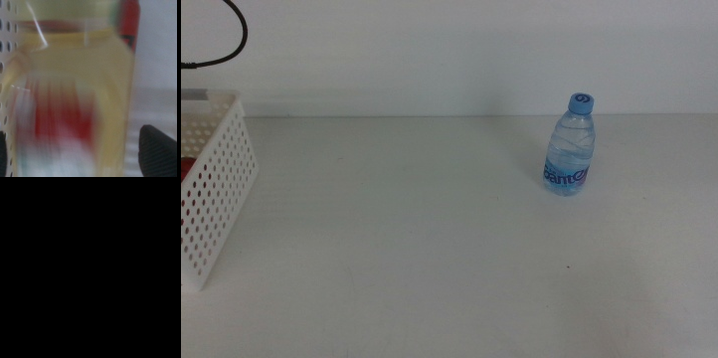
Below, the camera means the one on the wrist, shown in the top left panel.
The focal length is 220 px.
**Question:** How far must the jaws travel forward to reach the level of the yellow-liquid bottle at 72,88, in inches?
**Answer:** Close to 3.9 in.

